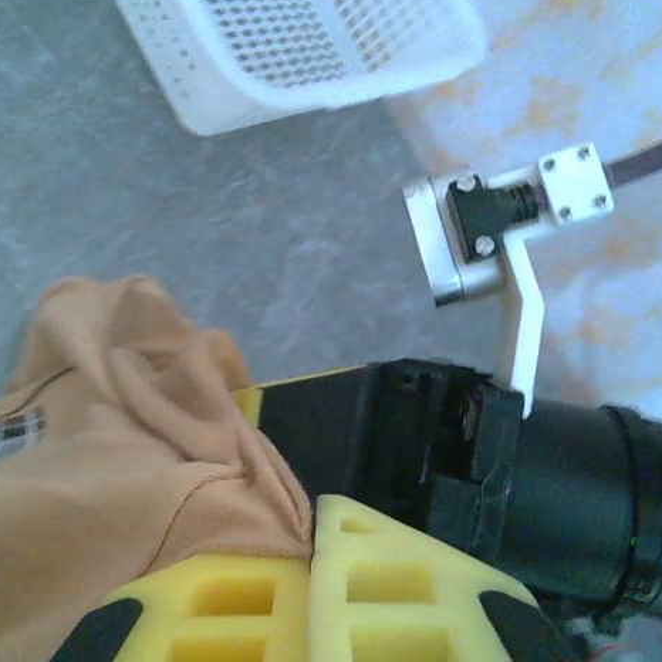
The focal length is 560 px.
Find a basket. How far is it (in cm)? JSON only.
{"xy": [411, 29], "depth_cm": 44.7}
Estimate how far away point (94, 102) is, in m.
0.344
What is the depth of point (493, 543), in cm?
13.1
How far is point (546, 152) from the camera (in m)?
0.502
